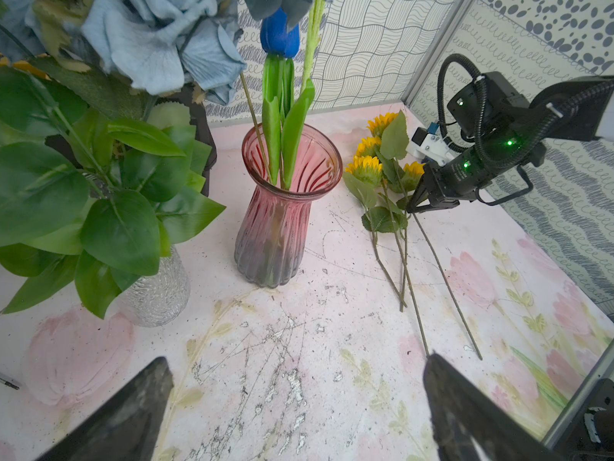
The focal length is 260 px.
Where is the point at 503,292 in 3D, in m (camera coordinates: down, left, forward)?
(0.111, -0.378, 0.516)

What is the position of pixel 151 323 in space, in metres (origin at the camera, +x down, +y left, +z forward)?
(0.108, 0.193, 0.316)

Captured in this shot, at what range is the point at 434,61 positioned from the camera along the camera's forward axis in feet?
2.481

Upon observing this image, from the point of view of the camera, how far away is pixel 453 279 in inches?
19.74

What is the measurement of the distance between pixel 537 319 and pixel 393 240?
0.965 feet

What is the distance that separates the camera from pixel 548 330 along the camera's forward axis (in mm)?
494

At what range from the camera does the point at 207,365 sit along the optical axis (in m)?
0.327

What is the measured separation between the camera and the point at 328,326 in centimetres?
39.4

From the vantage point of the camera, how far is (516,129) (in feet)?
1.102

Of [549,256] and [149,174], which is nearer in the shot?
[149,174]

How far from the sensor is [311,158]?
0.920 ft

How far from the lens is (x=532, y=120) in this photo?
0.319m

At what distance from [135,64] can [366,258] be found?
0.416m

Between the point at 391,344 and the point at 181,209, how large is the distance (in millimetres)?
355

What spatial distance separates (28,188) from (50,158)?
1.8cm

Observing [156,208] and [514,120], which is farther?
[514,120]

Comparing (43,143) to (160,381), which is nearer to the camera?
(160,381)
